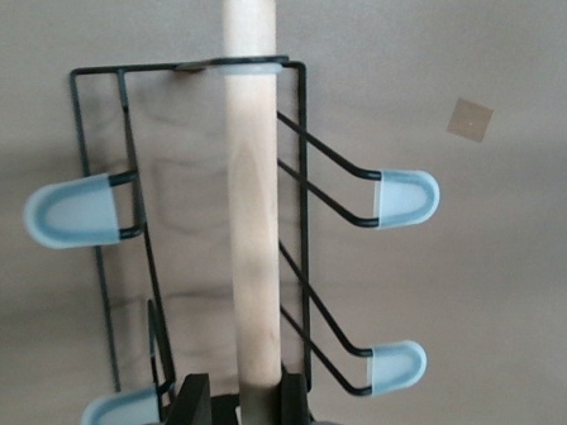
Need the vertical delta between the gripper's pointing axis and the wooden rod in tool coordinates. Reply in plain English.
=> You need 11.5 cm up.
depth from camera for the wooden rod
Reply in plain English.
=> 12.0 cm, roughly.
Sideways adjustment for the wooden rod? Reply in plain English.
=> Best guess: 0.4 cm right.
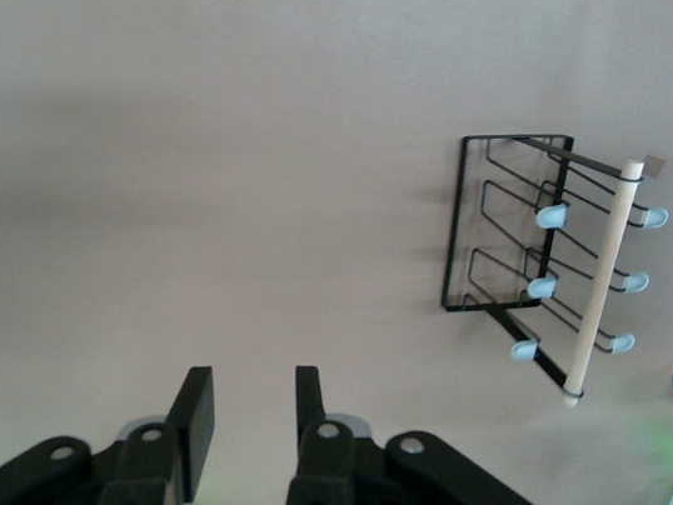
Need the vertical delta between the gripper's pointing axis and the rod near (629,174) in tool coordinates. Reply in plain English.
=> You need 7.1 cm up.
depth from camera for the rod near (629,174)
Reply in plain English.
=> 38.5 cm, roughly.
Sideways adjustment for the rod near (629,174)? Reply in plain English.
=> Best guess: 28.6 cm right.
